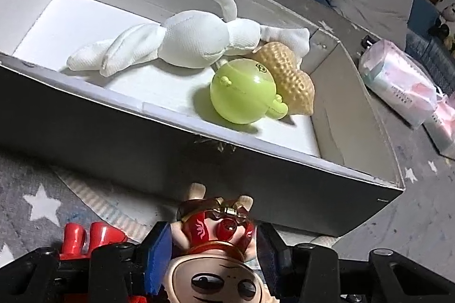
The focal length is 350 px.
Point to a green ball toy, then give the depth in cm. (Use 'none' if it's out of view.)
244,91, 24 centimeters

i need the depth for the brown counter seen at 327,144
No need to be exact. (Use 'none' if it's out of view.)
none

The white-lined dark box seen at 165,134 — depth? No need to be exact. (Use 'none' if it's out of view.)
16 centimeters

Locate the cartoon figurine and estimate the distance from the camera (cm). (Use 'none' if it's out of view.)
213,268, 14 centimeters

